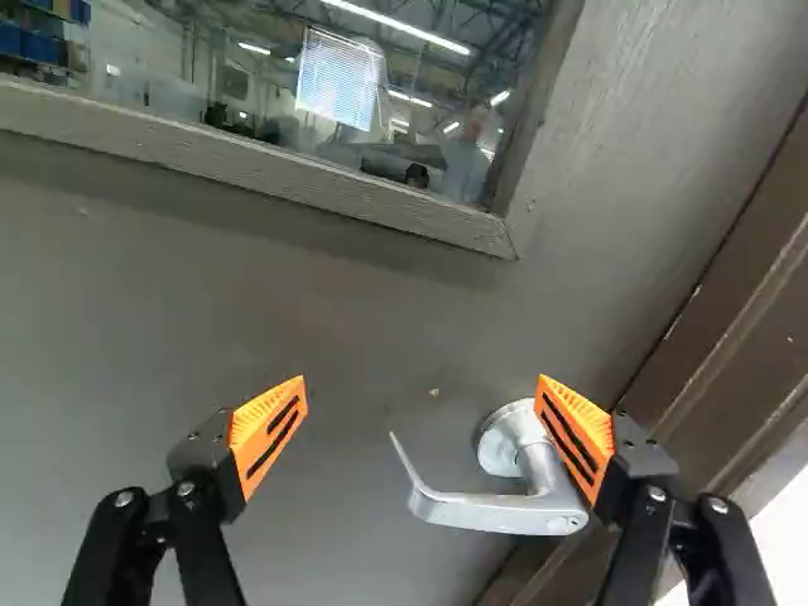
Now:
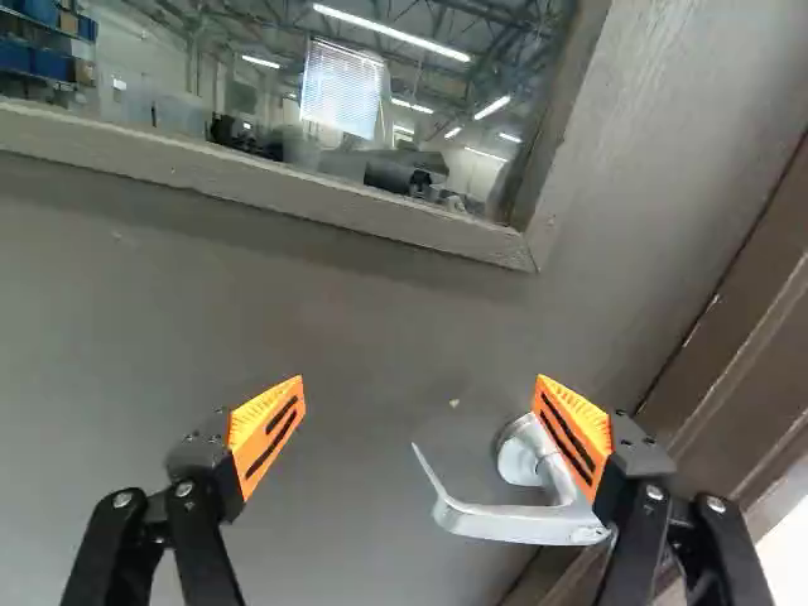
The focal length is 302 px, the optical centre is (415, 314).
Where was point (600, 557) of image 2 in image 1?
[583, 549]
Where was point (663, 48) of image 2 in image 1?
[648, 30]
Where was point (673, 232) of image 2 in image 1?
[656, 222]
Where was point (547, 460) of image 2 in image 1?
[526, 450]
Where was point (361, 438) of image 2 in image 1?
[340, 427]
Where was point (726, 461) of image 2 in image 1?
[703, 453]
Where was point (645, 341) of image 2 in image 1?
[627, 333]
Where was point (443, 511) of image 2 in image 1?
[418, 501]
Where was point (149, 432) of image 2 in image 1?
[122, 417]
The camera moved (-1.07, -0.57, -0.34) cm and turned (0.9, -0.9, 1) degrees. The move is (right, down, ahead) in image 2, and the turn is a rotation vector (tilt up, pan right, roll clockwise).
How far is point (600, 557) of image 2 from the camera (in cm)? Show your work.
Same point in image 1: (583, 549)
Lens distortion: small
With the camera's turn undone = (583, 549) rotated by (-0.9, 0.9, -1) degrees = (596, 556)
Parallax in x = 596 - 600 = -4 px, too small to triangulate
Depth: about 26.1 cm
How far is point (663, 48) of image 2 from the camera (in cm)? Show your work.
Same point in image 1: (648, 30)
Lens distortion: too large to triangulate
Depth: about 15.0 cm
